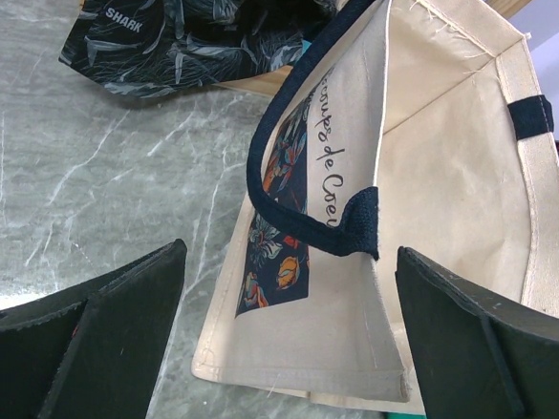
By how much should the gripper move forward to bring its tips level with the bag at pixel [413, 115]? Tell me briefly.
28.7 cm.

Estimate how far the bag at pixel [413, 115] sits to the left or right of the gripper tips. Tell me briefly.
Probably 13.1 cm right.

